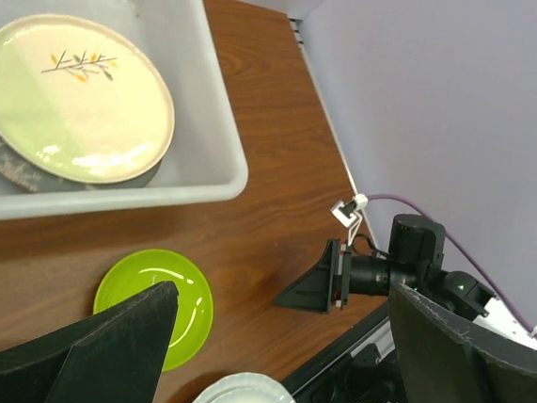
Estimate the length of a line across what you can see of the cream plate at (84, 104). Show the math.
Physical size ≈ 20.5 cm
Opposite edges: (84, 20), (84, 182)
Size in the image = 182 − 20 = 162 px
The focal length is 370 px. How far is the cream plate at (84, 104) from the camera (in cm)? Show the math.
Depth = focal length × physical size ÷ size in the image = 370 × 20.5 ÷ 162 = 46.8 cm
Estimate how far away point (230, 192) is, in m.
0.451
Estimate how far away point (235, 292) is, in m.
0.563
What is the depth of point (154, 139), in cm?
49.1
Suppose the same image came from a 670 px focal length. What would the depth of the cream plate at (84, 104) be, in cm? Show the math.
Depth = focal length × physical size ÷ size in the image = 670 × 20.5 ÷ 162 = 84.8 cm
